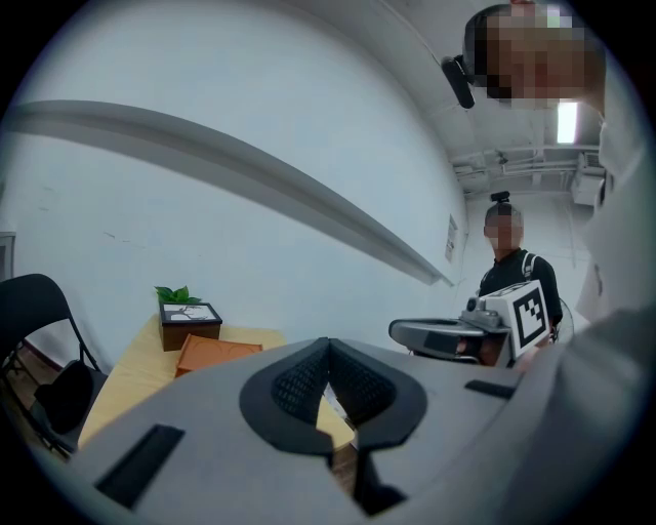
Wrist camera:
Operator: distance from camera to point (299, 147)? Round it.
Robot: around 0.58 meters
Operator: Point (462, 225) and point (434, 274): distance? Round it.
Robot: around 1.22 meters
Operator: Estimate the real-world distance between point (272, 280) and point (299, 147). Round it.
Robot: around 0.64 meters
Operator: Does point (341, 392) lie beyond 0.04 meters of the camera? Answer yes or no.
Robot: yes
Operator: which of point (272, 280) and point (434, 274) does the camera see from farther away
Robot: point (434, 274)
